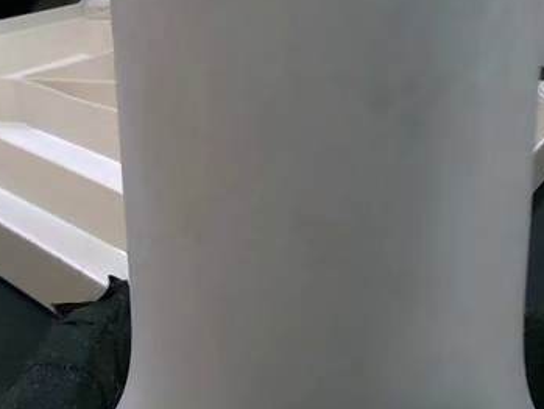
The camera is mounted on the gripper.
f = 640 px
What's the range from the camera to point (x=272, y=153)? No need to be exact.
About 6 centimetres
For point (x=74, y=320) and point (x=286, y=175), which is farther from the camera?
Point (x=74, y=320)
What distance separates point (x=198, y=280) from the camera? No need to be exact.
About 6 centimetres
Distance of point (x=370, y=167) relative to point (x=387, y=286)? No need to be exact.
About 1 centimetre
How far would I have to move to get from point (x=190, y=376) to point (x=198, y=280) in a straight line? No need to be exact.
About 1 centimetre
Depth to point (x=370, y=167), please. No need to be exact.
About 6 centimetres
